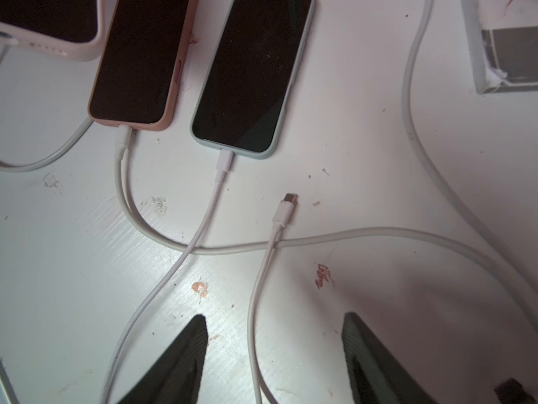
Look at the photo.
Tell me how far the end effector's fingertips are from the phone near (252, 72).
From the end effector fingertips to the phone near (252, 72) it is 17.9 cm.
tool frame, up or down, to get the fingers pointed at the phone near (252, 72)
In the tool frame, pointing straight at the phone near (252, 72) requires the gripper to move up.
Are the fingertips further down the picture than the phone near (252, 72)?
Yes.
